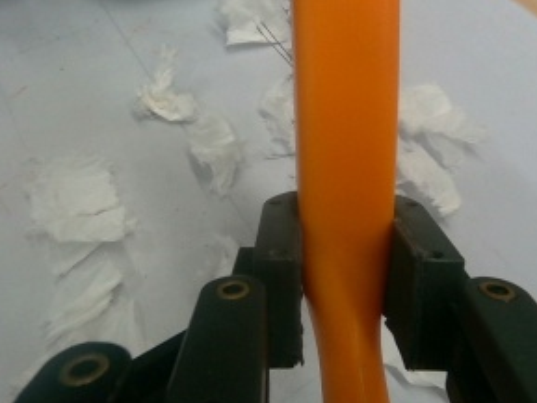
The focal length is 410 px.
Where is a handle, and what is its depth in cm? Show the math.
Position in the image: (344, 140)
Edge pixels: (298, 204), (392, 204)
Span in the image = 392 − 298 = 94 px
True span ≈ 2.1 cm
Distance from the camera = focal length × true span / span in the image = 410 × 2.1 / 94 = 9.2 cm
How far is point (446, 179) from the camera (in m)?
0.24
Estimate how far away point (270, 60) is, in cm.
29.9
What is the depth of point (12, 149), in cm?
25.2
